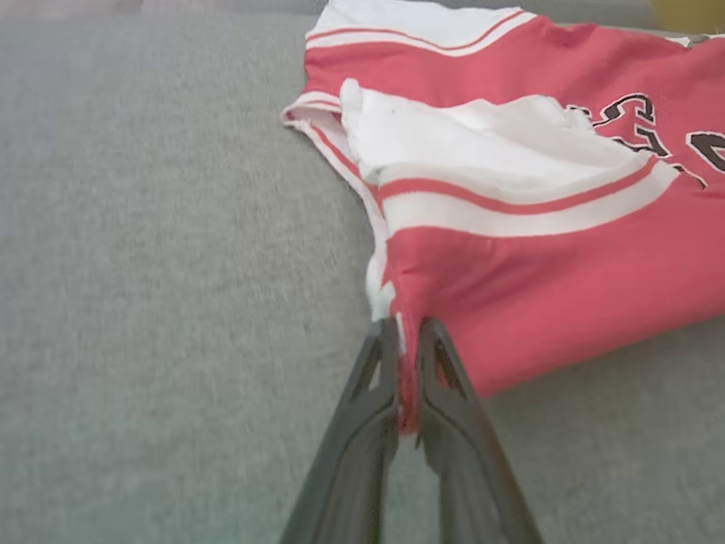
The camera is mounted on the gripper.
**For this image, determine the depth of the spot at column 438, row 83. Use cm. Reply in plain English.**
Around 23.9 cm.

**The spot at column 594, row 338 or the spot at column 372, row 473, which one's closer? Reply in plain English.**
The nearer one is the spot at column 372, row 473.

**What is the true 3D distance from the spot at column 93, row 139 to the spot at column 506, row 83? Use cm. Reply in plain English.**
My estimate is 20.3 cm.

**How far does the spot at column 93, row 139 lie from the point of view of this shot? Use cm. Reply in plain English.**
Maybe 20.0 cm.

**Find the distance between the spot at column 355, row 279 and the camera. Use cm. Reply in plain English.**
Estimated at 15.9 cm.

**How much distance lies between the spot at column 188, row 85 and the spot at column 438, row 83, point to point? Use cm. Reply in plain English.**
About 12.7 cm, straight-line.

